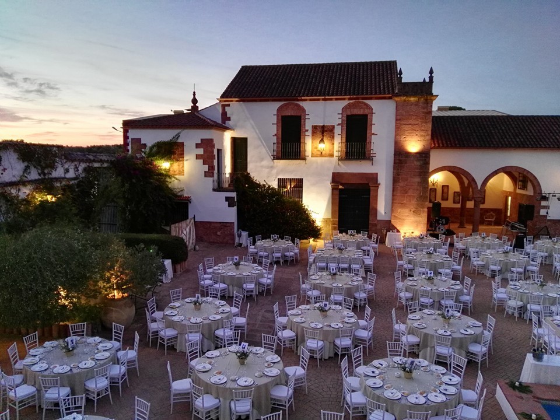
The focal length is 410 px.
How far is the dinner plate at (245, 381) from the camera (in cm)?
687.7
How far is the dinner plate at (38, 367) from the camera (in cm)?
729.3
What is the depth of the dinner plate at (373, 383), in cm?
681.2
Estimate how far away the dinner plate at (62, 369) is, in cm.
726.6
